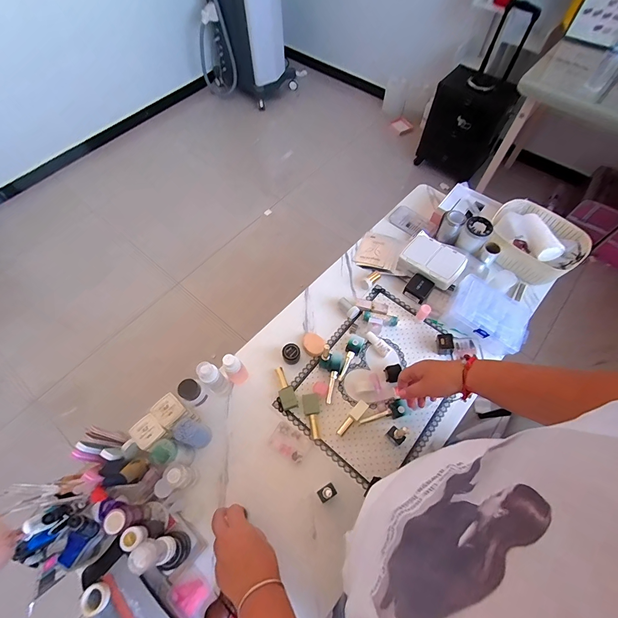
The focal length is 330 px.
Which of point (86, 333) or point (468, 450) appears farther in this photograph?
point (86, 333)

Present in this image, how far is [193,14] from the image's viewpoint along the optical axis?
81.05 inches

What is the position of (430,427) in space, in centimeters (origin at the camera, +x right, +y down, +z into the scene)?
(24.4, 24.0, 66.1)

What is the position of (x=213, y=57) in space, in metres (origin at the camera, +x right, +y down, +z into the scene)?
(-0.667, -1.766, 2.303)

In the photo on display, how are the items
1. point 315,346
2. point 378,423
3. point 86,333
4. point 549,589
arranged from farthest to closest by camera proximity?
1. point 86,333
2. point 315,346
3. point 378,423
4. point 549,589

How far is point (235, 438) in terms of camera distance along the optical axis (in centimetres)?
64.0

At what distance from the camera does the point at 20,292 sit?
1.922 metres

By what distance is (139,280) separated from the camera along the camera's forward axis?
2.188 meters

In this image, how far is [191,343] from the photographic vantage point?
4.634 feet

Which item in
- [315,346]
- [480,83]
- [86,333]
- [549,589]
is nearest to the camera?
[549,589]

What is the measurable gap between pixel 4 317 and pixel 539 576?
2.437m

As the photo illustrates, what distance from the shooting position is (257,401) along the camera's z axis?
0.683 metres

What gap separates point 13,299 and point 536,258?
2.490 m

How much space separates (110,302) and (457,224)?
2165mm

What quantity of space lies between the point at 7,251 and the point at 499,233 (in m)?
2.484

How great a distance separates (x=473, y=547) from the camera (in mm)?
227

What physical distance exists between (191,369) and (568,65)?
2096 mm

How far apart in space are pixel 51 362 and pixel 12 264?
620mm

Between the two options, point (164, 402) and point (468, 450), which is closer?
point (468, 450)

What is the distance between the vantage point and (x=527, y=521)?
0.218 m

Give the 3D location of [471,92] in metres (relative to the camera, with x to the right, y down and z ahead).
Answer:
(0.809, -1.075, 1.633)

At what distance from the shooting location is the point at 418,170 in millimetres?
2131

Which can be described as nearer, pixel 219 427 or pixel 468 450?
pixel 468 450
